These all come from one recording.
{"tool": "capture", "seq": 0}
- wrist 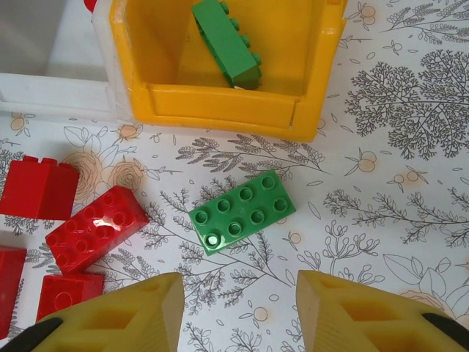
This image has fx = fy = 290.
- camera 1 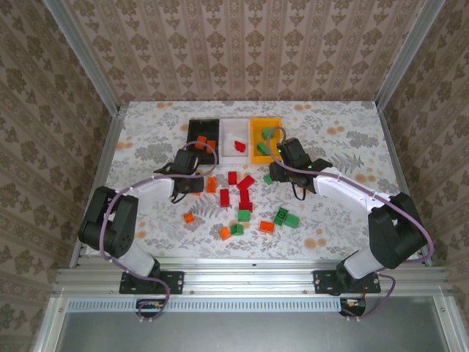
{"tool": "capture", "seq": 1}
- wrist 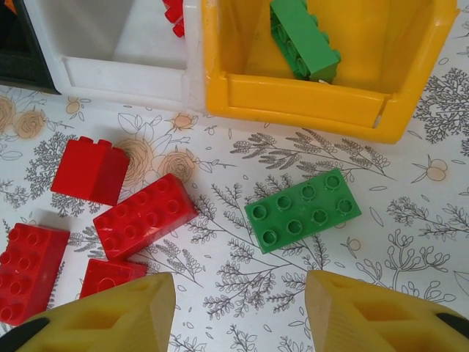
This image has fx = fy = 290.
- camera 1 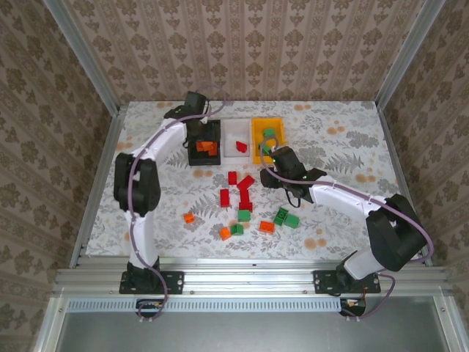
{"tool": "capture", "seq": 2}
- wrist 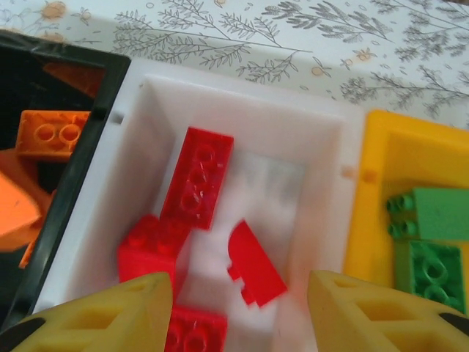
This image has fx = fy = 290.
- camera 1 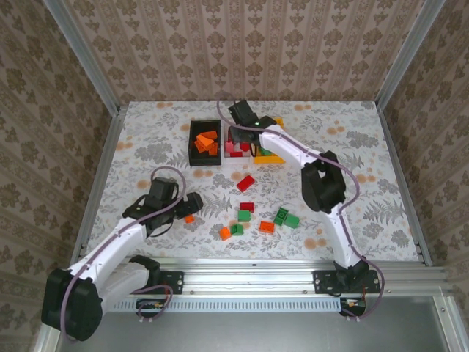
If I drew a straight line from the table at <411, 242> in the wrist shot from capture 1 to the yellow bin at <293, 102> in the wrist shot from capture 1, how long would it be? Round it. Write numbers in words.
eleven centimetres
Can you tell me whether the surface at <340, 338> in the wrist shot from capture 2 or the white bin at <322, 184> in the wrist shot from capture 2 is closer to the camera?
the surface at <340, 338> in the wrist shot from capture 2
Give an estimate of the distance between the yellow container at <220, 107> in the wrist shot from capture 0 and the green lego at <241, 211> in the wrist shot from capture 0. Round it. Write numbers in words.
seven centimetres
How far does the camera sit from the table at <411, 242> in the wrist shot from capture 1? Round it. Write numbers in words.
eighteen centimetres
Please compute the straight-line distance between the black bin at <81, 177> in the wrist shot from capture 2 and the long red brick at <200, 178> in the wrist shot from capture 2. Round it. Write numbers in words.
seven centimetres
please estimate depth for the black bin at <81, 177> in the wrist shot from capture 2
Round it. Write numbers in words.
thirteen centimetres
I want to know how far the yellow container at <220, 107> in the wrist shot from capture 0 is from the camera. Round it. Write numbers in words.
eighteen centimetres
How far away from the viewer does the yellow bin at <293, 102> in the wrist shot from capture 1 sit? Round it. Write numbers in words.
seventeen centimetres
